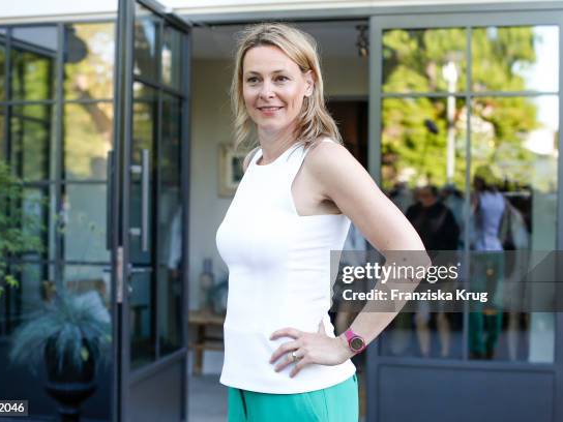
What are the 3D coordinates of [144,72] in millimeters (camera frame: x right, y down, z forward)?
(-670, -675, 3645)

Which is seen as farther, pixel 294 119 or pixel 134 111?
pixel 134 111

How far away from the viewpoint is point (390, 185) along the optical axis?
4.00 metres

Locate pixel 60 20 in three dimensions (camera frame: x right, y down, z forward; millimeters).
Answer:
(-1266, -1094, 4271)

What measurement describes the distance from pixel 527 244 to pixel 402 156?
797mm

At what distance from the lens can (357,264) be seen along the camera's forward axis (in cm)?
383

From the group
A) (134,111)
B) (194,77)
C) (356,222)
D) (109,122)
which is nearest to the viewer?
(356,222)

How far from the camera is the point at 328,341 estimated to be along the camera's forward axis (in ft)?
4.41

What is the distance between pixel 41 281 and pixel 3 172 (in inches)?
31.3

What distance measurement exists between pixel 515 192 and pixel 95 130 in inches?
94.9

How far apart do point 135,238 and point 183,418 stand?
4.08 ft

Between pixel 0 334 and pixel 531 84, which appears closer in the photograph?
pixel 531 84

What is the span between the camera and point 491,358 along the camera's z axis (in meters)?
3.77

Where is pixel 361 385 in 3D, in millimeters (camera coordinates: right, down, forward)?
(581, 1264, 5425)

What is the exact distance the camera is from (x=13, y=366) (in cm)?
437

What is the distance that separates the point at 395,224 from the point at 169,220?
2.80 m

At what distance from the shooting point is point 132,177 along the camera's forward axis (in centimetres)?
352

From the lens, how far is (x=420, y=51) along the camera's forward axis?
3793 mm

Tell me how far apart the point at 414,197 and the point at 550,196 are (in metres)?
0.69

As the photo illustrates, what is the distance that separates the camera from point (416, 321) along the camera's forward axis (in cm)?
393

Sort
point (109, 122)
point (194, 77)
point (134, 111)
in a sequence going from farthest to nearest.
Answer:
1. point (194, 77)
2. point (109, 122)
3. point (134, 111)

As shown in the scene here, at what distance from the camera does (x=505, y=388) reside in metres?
3.70

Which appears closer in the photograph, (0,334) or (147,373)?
(147,373)
